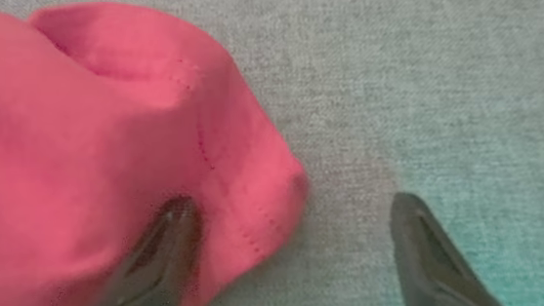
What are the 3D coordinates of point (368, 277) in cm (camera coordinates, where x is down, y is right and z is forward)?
(2.6, 2.0, 9.9)

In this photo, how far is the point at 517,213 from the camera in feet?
0.332

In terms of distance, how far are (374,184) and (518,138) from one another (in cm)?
3.5

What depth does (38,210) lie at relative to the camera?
9.6 centimetres

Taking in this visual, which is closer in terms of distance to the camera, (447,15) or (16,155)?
(16,155)

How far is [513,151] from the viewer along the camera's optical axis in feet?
0.350

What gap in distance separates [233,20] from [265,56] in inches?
0.57

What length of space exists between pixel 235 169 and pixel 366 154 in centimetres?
3.0

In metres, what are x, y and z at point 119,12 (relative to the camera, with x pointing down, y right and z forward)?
(-0.032, -0.035, 0.113)

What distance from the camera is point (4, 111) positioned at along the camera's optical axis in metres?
0.098

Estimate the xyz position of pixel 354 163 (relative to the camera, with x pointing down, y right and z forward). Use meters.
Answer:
(0.002, 0.019, 0.110)

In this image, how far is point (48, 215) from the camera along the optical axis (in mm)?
95

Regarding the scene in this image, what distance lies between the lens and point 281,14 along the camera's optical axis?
130 mm

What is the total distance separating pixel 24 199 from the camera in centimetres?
9.7

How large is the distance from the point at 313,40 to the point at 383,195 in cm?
4.5

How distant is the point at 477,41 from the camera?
119mm

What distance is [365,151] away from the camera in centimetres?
11.0

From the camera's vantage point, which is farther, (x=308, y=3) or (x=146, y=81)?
(x=308, y=3)

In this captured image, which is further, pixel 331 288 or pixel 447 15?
pixel 447 15

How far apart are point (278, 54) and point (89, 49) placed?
0.045 m

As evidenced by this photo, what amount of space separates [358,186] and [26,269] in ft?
0.227
